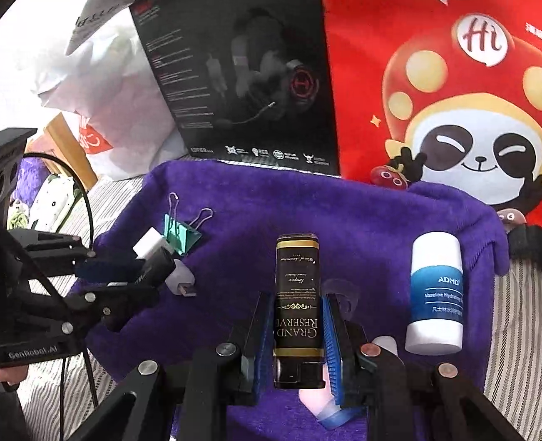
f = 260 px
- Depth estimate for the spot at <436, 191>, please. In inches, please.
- Around 6.3 inches
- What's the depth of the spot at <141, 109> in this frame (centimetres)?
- Around 27.2 centimetres
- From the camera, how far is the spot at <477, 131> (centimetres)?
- Around 12.0 centimetres
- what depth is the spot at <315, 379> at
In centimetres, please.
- Around 9.5 centimetres
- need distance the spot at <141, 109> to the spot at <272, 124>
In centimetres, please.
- Around 17.6 centimetres
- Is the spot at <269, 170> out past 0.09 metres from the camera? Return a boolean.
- True
